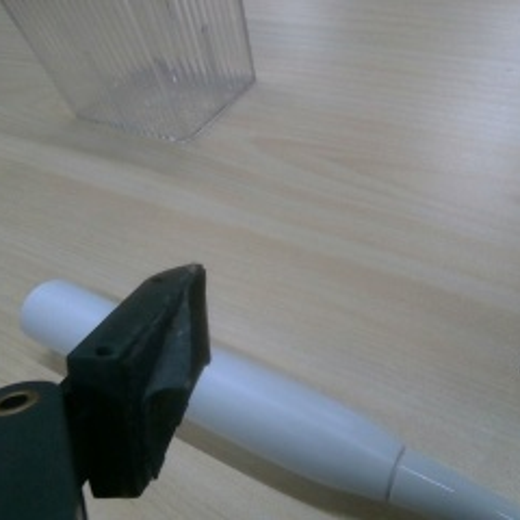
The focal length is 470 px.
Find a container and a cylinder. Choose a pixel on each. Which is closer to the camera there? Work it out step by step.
Container: pixel (139, 66), depth ≈ 24.0 cm
Cylinder: pixel (278, 419), depth ≈ 14.3 cm
Comparison: 14.3 < 24.0
Closer to the camera: cylinder
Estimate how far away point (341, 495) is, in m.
0.14
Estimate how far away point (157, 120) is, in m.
0.27
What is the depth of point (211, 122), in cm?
28.6
